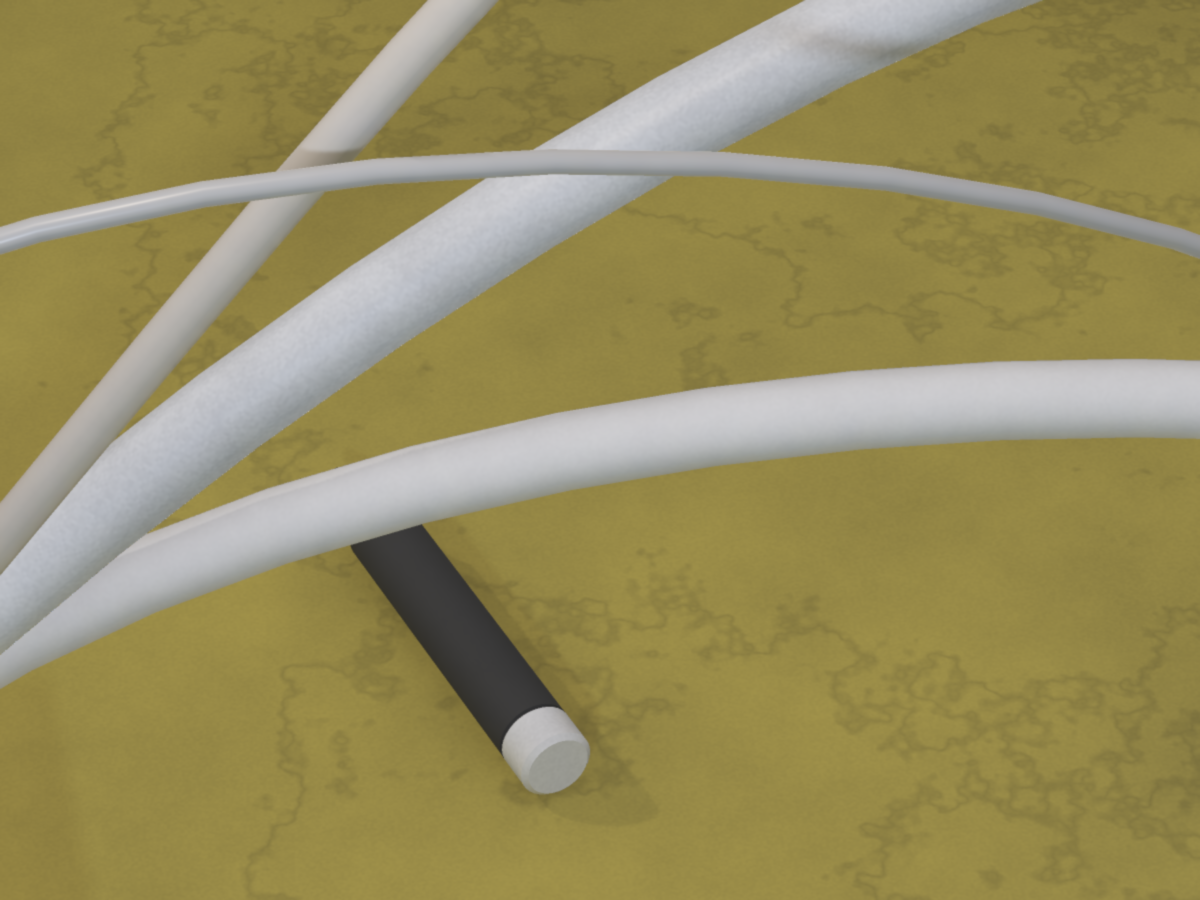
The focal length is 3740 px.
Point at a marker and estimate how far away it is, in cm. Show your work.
Position in the image: (477, 659)
Edges: (444, 676), (503, 633)
Size in the image = √((503 - 444)² + (676 - 633)²) = 73 px
Real size ≈ 1.4 cm
Depth = focal length · real size / size in the image = 3740 · 1.4 / 73 = 71.7 cm
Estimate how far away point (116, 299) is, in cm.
80.8
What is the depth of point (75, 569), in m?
0.547
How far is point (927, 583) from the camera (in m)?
0.731
